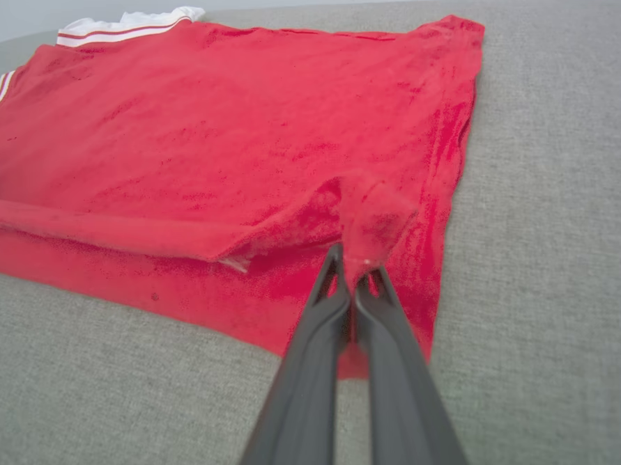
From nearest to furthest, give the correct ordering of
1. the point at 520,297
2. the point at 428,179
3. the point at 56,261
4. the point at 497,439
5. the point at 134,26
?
the point at 497,439
the point at 520,297
the point at 428,179
the point at 56,261
the point at 134,26

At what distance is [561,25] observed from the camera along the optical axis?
0.246 m

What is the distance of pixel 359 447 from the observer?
4.90 inches

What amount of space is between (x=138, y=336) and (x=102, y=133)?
17.0 centimetres

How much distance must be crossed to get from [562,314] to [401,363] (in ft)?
0.353

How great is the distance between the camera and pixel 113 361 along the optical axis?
0.167 m

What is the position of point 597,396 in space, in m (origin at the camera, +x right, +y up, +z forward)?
(0.106, -0.061, 0.112)

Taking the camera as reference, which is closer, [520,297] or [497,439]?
[497,439]

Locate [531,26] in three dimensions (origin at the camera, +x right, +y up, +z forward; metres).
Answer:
(0.176, 0.167, 0.251)

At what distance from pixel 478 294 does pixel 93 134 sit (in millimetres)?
284

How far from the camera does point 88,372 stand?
0.553 feet

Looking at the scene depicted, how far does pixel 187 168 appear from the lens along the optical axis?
0.220 m

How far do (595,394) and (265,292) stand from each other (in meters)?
0.138

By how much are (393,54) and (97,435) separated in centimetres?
28.1

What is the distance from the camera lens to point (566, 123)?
0.180 m

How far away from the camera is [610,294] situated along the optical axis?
0.128 m

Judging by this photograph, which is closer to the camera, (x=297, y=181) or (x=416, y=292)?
(x=416, y=292)

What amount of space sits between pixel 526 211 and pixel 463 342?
0.241ft

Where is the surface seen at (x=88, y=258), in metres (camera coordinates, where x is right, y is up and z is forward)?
(-0.121, -0.014, 0.199)

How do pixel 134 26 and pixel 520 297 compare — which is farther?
pixel 134 26

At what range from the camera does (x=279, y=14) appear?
14.12 inches

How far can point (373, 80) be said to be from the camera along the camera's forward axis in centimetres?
23.2

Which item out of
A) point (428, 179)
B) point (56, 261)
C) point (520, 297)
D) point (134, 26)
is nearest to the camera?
point (520, 297)
